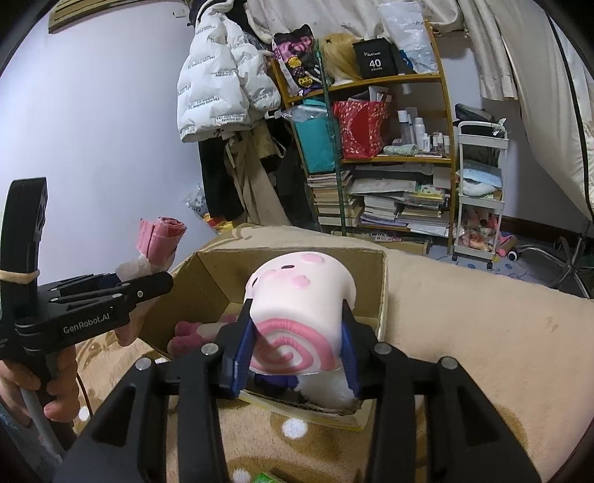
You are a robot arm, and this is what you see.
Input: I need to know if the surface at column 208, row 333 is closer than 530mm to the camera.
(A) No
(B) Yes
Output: B
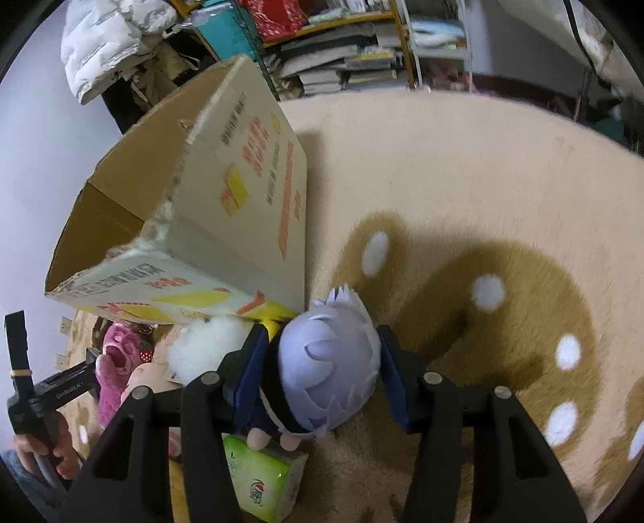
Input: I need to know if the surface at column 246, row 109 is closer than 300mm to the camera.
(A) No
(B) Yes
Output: B
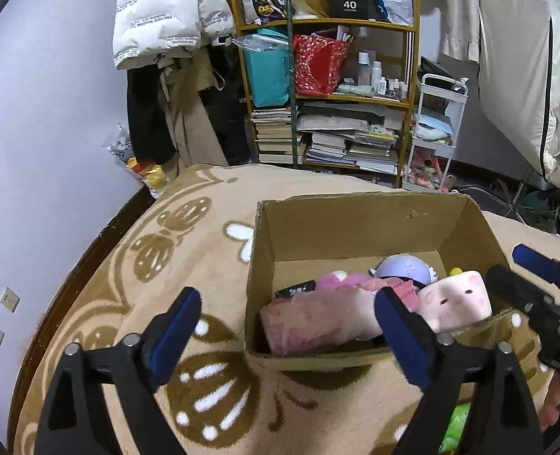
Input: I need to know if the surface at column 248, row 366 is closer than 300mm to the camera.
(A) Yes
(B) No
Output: A
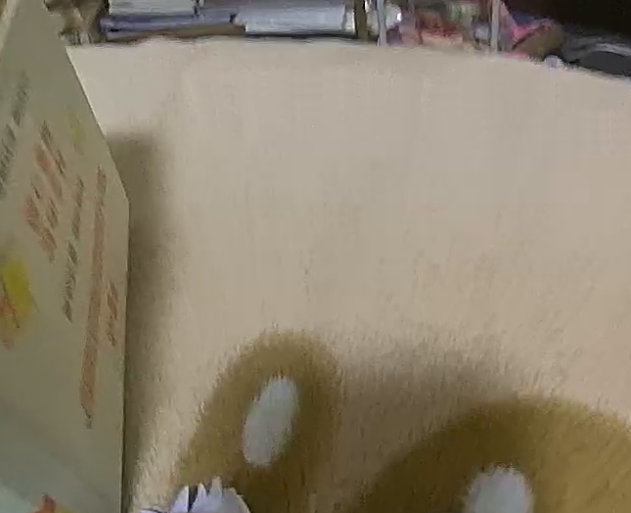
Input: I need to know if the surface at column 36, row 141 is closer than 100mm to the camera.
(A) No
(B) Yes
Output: A
